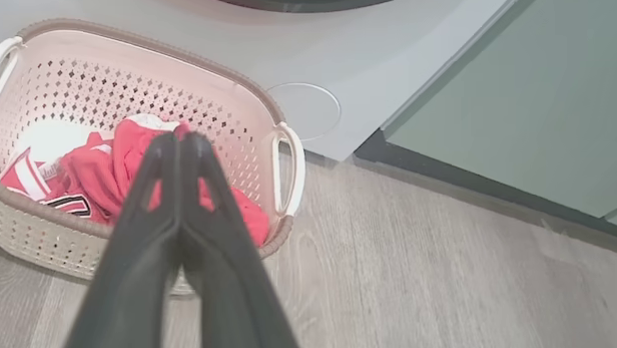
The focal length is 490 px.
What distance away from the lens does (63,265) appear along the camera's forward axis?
44.6 cm

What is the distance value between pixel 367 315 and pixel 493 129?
0.30 m

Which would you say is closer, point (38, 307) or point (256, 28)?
point (38, 307)

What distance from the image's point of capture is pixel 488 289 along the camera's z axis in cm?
82.7

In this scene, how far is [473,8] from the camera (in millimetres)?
559

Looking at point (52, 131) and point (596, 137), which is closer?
point (52, 131)

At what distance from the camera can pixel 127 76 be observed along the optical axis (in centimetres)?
54.3

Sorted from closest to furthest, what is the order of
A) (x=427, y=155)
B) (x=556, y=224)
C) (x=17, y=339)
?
(x=17, y=339), (x=427, y=155), (x=556, y=224)

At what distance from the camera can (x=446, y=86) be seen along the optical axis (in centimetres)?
66.8

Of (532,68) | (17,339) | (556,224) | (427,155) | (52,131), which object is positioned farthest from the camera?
(556,224)

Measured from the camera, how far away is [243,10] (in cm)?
53.9

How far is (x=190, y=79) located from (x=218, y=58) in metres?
0.06

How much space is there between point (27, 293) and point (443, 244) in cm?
61.0

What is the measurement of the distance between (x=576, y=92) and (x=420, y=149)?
202 millimetres

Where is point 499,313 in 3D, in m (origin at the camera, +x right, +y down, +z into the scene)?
(0.269, 0.199, 0.808)

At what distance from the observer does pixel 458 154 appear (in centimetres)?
78.2

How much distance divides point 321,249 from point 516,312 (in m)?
0.33

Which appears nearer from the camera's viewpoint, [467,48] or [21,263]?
[21,263]

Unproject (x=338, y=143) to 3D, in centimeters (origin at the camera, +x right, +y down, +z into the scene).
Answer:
(4.0, -4.5, 73.6)

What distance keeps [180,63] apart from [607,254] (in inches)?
35.91

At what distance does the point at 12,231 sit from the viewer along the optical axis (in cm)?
39.8

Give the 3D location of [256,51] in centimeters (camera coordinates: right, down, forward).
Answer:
(-6.1, -14.9, 58.8)

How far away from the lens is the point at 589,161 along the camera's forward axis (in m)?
0.81
